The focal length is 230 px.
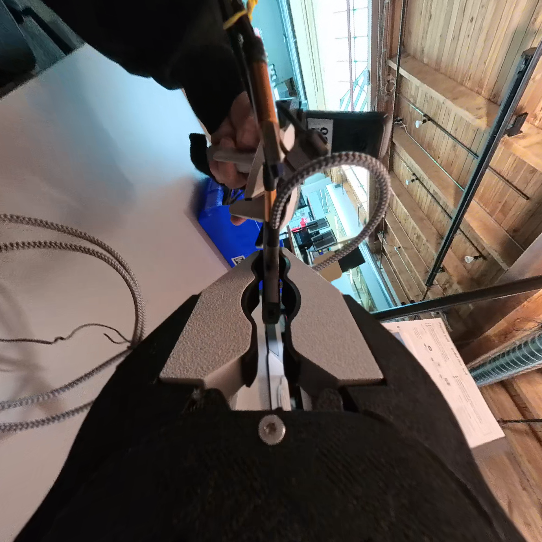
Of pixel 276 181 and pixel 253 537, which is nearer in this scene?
pixel 253 537

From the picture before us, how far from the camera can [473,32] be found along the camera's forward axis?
2761 mm

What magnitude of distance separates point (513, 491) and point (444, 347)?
6.879m

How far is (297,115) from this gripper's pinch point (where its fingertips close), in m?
0.143

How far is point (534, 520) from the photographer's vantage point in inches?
158.00

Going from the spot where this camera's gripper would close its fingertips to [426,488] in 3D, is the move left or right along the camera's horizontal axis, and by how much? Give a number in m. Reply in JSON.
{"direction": "right", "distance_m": 0.029}

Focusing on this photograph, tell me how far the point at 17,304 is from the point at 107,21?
220 mm

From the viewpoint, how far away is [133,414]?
0.056m

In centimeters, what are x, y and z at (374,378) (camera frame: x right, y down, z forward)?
(2.9, 3.0, 6.4)

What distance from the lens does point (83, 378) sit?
172 millimetres

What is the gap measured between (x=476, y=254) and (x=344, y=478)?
5.111m

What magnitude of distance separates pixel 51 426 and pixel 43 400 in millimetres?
18

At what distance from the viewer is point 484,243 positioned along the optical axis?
3187 millimetres

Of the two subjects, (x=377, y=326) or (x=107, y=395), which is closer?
(x=107, y=395)

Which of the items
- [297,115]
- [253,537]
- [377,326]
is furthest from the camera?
[297,115]

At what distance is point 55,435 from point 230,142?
25.9 cm

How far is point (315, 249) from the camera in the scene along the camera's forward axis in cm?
311.7

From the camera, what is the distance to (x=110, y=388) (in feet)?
0.200

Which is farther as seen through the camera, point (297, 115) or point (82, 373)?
point (297, 115)

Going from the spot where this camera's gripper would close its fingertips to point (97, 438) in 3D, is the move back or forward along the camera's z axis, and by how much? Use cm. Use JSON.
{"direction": "back", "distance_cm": 10.1}

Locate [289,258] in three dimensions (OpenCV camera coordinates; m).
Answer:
(0.010, -0.006, 0.118)

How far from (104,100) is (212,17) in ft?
0.599

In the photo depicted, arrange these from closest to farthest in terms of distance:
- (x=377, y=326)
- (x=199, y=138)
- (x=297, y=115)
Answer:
(x=377, y=326) → (x=297, y=115) → (x=199, y=138)

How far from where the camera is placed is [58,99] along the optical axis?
0.216 meters

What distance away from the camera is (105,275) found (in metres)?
0.213

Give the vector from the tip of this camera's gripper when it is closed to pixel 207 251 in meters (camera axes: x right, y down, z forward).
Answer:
(-0.120, -0.022, 0.274)

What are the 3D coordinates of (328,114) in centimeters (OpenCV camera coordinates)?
(5.8, -15.8, 22.9)
